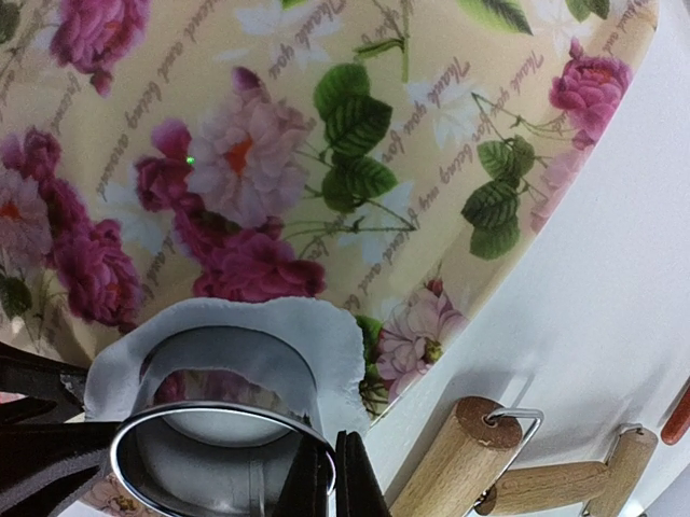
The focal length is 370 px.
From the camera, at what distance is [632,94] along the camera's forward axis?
0.312 feet

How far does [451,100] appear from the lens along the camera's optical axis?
0.087 meters

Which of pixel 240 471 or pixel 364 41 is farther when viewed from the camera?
pixel 240 471

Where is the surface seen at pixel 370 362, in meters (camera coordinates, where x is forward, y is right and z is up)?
(0.114, 0.011, -0.033)

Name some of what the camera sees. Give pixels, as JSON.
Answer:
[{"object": "metal ring cutter", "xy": [217, 464]}]

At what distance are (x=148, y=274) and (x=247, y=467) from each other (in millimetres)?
69

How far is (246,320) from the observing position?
0.329ft

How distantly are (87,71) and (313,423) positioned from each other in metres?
0.105

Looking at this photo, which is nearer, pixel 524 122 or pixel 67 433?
pixel 67 433

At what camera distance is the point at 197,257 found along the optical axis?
0.307 ft

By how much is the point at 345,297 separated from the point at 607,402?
17.1 centimetres

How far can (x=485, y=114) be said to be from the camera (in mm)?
90

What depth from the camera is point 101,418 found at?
0.314ft

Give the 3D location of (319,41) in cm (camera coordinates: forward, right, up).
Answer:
(7.7, -0.4, 5.1)

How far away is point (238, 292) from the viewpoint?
0.099 metres

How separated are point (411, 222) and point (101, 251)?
86 mm

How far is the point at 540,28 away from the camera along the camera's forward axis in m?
0.082

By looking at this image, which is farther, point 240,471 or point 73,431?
point 240,471
